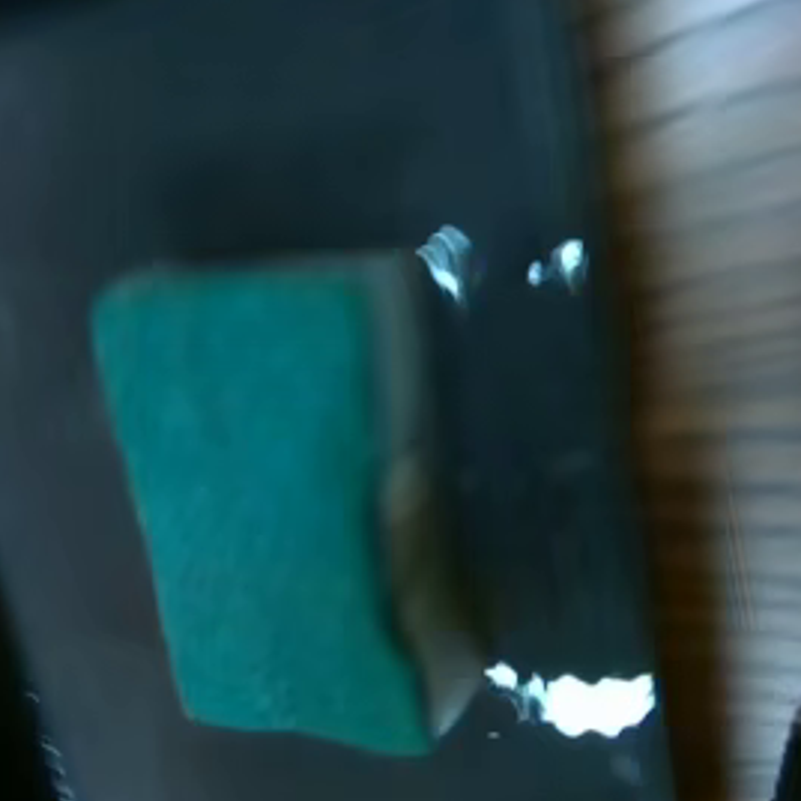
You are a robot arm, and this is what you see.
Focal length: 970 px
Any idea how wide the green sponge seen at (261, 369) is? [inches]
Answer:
2.2 inches
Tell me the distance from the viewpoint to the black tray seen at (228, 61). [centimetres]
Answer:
17.8 centimetres
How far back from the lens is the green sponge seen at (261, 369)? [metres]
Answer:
0.161 metres
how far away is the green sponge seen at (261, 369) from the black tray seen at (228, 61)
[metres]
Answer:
0.060 metres
